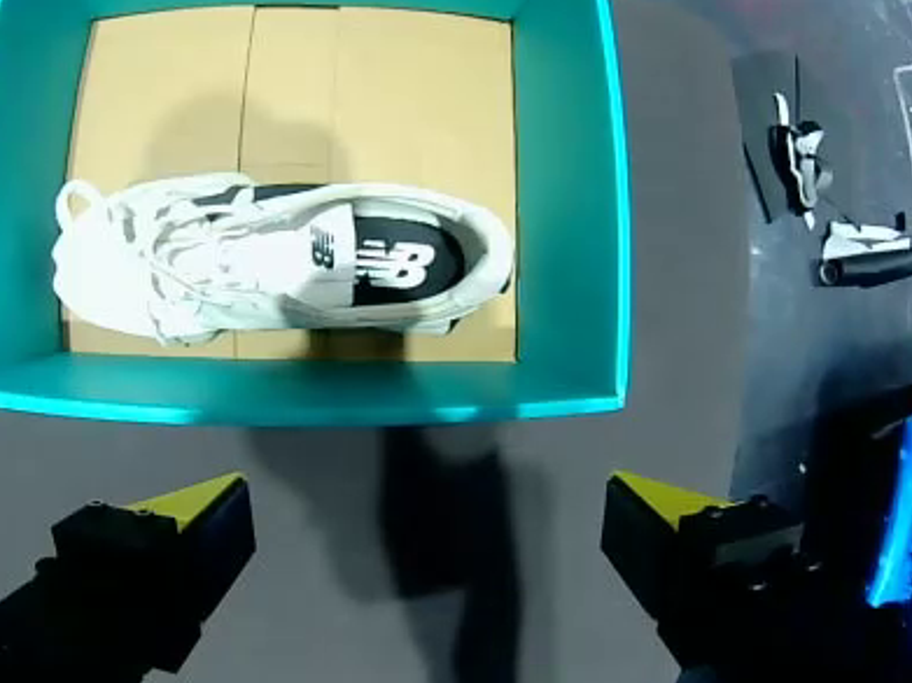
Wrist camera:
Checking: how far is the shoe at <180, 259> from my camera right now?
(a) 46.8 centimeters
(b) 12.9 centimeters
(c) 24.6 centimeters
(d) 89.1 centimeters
(c) 24.6 centimeters
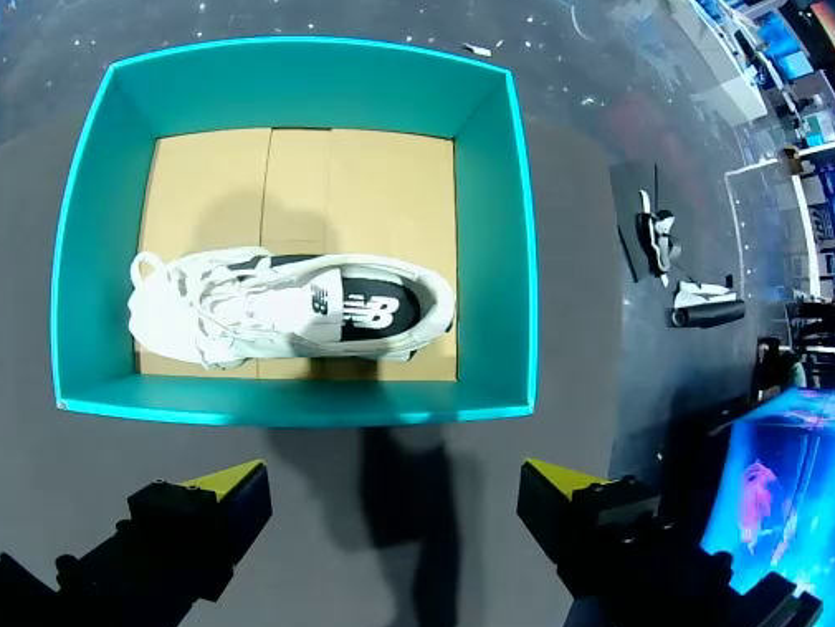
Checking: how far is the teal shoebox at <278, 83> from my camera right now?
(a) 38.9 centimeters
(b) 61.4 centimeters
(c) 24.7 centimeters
(c) 24.7 centimeters
